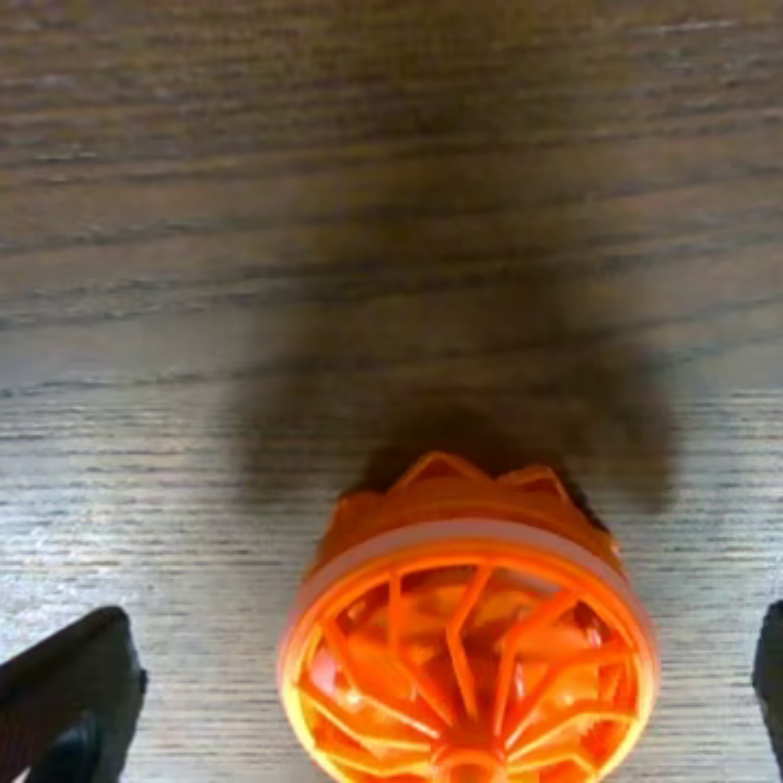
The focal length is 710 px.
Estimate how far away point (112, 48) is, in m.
0.087
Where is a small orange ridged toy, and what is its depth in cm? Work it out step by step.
Location: (468, 655)
Edges: (294, 617), (647, 617)
Size in pixels = 647 - 294 = 353 px
Physical size: about 4.6 cm
Distance = focal length * physical size / size in pixels = 710 * 4.6 / 353 = 9.3 cm
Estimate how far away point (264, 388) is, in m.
0.104
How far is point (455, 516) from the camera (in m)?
0.090
